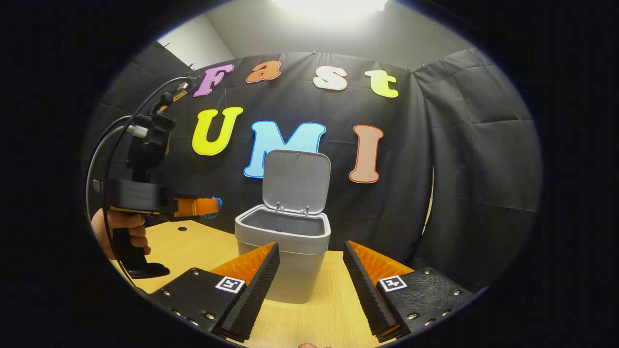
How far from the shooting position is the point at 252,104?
0.630 m

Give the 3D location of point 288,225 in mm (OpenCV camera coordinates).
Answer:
(-69, 161, 445)

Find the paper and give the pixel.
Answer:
[218, 200]

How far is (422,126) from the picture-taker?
0.608 meters

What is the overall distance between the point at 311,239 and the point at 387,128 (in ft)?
2.196

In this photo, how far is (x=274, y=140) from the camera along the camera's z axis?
2.047 feet

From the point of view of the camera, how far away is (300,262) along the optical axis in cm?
26.3

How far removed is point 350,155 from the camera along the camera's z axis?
2.112 ft

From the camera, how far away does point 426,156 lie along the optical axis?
60.8 centimetres

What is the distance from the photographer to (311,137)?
619 mm

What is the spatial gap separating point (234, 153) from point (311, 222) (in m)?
0.493

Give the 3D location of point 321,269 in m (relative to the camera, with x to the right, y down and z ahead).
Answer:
(0.038, 0.385, 0.483)

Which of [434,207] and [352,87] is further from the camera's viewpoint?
[352,87]

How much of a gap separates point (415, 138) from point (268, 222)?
0.778 metres

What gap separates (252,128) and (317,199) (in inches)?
18.67

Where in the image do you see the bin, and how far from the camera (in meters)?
[290, 282], 0.270 meters

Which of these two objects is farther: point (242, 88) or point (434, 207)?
point (242, 88)

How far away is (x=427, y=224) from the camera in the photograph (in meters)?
0.565
